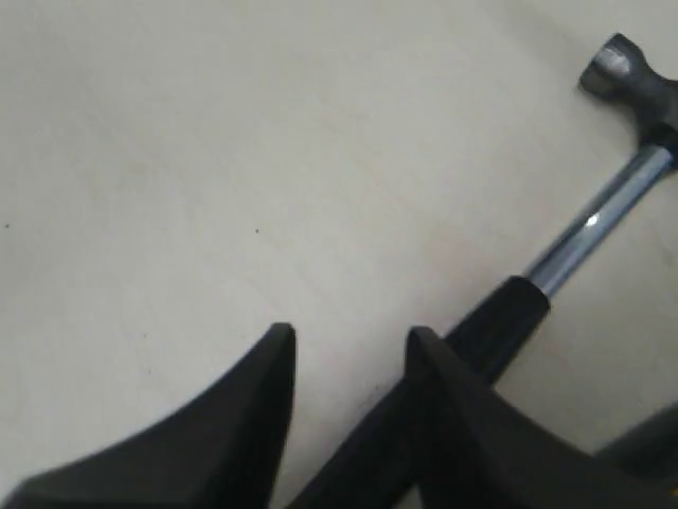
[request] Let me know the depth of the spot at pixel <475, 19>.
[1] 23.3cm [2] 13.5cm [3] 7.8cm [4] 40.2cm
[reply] [1]
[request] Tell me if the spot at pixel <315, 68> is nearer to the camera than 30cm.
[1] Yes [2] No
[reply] [1]
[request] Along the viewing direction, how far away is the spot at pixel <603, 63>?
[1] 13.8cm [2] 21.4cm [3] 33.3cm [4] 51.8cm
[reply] [2]
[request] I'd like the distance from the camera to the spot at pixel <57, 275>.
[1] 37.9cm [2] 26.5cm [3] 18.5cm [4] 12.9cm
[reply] [3]
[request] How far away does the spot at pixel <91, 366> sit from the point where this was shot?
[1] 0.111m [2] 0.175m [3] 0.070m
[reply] [2]
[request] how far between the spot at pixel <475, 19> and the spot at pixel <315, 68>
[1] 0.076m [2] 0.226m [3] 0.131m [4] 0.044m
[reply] [1]
